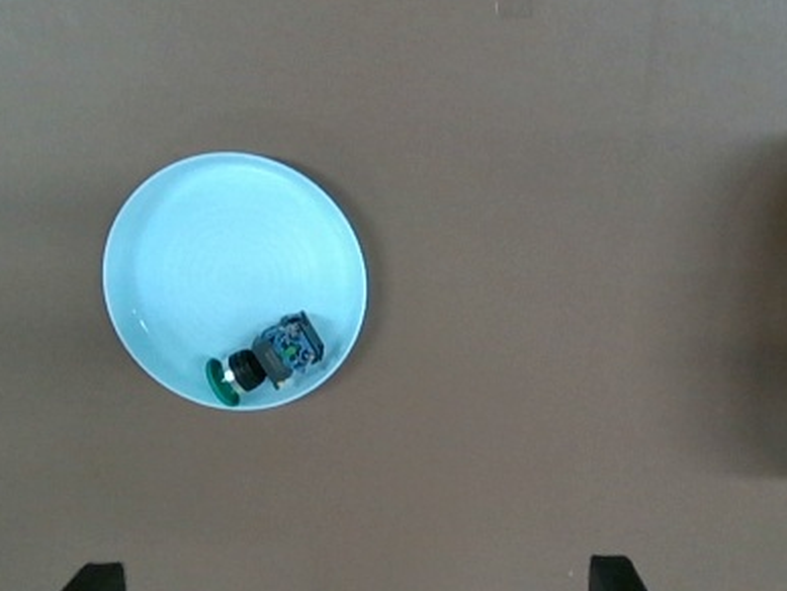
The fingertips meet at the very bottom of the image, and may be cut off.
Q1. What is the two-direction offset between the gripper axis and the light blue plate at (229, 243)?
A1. 12.0 cm left and 5.2 cm up.

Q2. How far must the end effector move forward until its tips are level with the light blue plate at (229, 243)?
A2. Around 39.4 cm.

